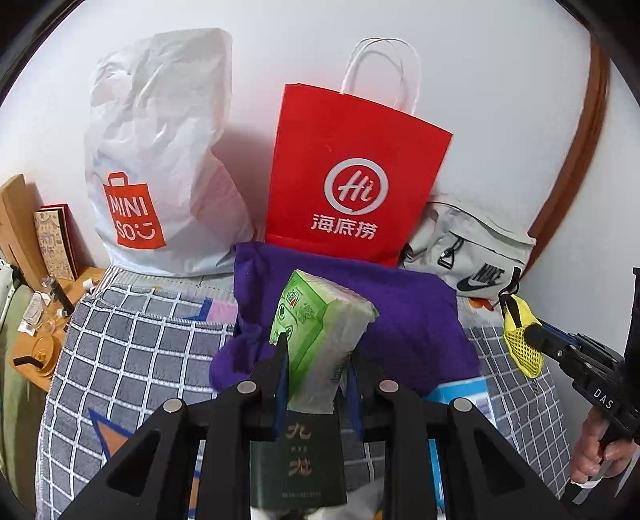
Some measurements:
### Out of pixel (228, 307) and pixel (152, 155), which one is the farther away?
Pixel (228, 307)

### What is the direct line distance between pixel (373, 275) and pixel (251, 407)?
34.6 centimetres

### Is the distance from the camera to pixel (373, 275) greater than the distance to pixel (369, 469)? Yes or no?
Yes

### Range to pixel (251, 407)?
7.3 centimetres

